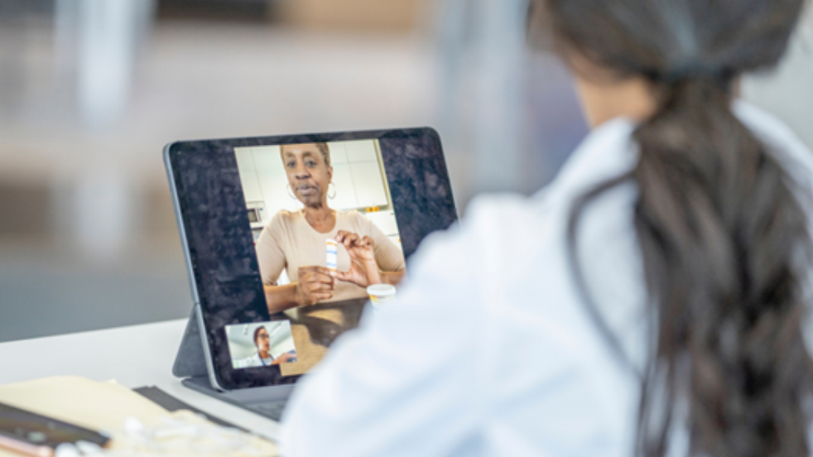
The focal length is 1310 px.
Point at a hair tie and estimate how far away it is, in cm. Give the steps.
Location: (690, 74)
Edges: (644, 74), (734, 73)
Span in pixels = √((734 - 644)² + (74 - 73)²) = 90 px
Actual span ≈ 5.3 cm
Distance = focal length × actual span / span in pixels = 1310 × 5.3 / 90 = 77.1 cm
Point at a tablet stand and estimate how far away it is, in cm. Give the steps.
Location: (190, 349)
Edges: (189, 377), (196, 304)
Span in pixels = √((196 - 189)² + (377 - 304)²) = 73 px
Actual span ≈ 6.3 cm
Distance = focal length × actual span / span in pixels = 1310 × 6.3 / 73 = 113.1 cm
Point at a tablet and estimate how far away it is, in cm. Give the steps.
Location: (299, 238)
Edges: (202, 316), (434, 130)
Span in pixels = √((434 - 202)² + (316 - 130)²) = 297 px
Actual span ≈ 26.2 cm
Distance = focal length × actual span / span in pixels = 1310 × 26.2 / 297 = 115.6 cm
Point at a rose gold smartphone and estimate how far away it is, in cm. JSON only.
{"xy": [10, 427], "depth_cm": 93.0}
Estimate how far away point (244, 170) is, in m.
1.160
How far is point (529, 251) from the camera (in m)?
0.756
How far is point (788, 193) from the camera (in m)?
0.771
